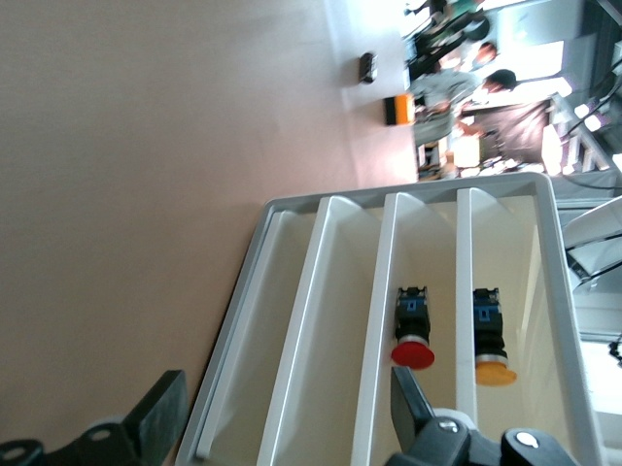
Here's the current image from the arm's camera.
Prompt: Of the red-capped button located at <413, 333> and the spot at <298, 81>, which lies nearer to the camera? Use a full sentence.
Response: Of the red-capped button located at <413, 333> and the spot at <298, 81>, the camera is closer to the red-capped button located at <413, 333>.

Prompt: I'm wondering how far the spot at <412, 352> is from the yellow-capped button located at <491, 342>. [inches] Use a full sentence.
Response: The actual distance between the yellow-capped button located at <491, 342> and the spot at <412, 352> is close to 2.7 inches.

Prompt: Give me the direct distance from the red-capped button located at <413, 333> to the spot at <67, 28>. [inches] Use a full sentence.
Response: The red-capped button located at <413, 333> and the spot at <67, 28> sit about 13.7 inches from each other.

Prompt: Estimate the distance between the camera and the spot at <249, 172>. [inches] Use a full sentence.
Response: From the lens, the spot at <249, 172> is about 16.0 inches away.

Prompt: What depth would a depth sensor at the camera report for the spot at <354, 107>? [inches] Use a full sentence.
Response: The camera is separated from the spot at <354, 107> by 30.1 inches.

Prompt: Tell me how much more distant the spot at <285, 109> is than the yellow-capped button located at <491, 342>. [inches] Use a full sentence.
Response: From the camera, the spot at <285, 109> is more distant than the yellow-capped button located at <491, 342> by 7.5 inches.

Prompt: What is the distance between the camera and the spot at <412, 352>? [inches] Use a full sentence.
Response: The camera sees the spot at <412, 352> at a depth of 13.2 inches.

